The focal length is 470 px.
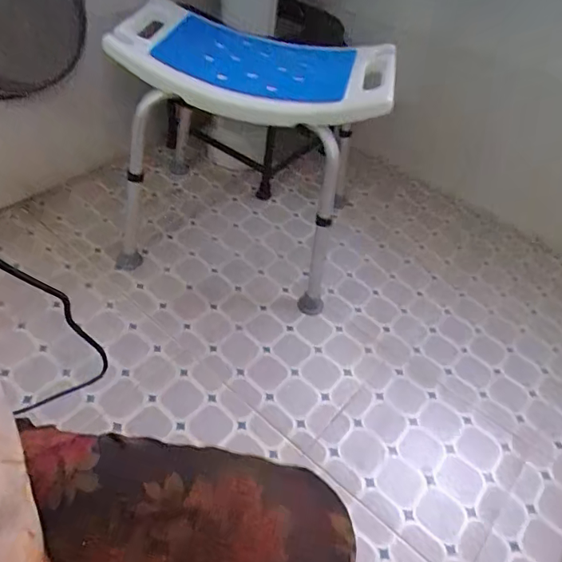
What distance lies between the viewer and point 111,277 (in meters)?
1.065

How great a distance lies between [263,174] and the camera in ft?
4.635

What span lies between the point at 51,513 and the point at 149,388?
58.0 cm

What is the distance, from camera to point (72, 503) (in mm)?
314

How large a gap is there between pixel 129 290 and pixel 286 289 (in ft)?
1.157

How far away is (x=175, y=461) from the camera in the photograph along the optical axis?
0.338 metres

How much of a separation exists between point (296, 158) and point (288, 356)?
2.109 feet

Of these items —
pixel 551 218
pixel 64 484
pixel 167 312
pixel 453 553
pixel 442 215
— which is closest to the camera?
pixel 64 484

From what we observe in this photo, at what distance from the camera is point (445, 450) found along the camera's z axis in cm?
84.8

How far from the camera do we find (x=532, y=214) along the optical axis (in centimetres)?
119.7

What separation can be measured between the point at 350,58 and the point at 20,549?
2.936 feet

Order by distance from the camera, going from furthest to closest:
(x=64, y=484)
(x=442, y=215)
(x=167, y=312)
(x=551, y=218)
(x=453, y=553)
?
1. (x=442, y=215)
2. (x=551, y=218)
3. (x=167, y=312)
4. (x=453, y=553)
5. (x=64, y=484)

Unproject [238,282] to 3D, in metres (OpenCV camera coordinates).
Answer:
(-0.100, 0.005, 1.098)

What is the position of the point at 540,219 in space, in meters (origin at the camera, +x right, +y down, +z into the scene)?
(0.639, -0.152, 1.173)

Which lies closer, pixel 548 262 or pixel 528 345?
pixel 528 345

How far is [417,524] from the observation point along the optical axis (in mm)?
763

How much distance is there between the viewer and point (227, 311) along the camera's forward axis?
1.025 metres

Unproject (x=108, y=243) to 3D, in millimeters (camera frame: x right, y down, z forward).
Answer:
(-425, -91, 1151)

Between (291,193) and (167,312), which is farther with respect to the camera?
(291,193)

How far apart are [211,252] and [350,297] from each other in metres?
0.357

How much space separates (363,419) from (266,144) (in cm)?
82.3

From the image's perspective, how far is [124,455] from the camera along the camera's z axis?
34.4 centimetres

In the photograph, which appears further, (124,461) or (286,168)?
(286,168)
